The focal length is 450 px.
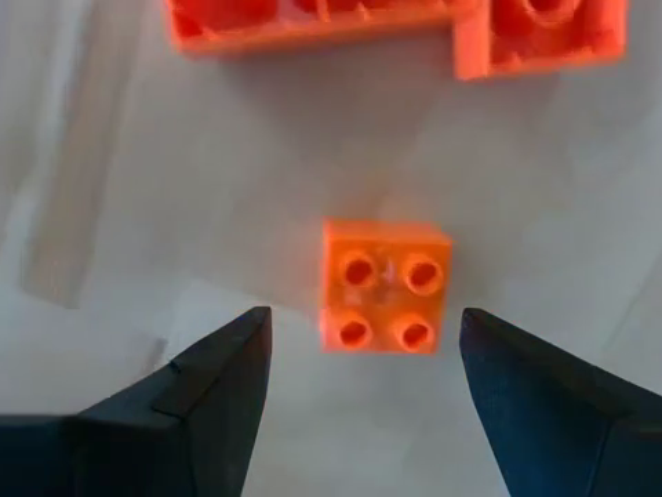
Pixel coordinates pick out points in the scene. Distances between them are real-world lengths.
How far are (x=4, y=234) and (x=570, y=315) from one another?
0.185 meters

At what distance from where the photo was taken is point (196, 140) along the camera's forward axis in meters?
0.127

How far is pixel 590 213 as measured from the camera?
14.5 cm

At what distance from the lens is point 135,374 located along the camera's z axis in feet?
0.489

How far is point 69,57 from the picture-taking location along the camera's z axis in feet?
0.386

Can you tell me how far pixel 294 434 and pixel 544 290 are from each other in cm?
10.2

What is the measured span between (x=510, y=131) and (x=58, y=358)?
0.160 meters

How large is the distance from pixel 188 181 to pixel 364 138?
53mm

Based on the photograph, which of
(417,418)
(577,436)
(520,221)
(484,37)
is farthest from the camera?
(417,418)

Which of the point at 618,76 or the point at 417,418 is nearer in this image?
the point at 618,76

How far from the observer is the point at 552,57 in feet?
0.340

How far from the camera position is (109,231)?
0.133m

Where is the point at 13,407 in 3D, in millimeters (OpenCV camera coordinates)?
(-107, 54, 149)

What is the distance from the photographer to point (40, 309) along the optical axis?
13.9 centimetres

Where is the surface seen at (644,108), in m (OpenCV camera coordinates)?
(0.096, -0.043, 0.135)

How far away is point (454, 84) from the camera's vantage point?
12.8 cm

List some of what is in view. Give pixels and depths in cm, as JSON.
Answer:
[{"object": "small square orange block", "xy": [386, 289], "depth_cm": 12.0}]

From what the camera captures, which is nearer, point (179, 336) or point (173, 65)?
point (173, 65)
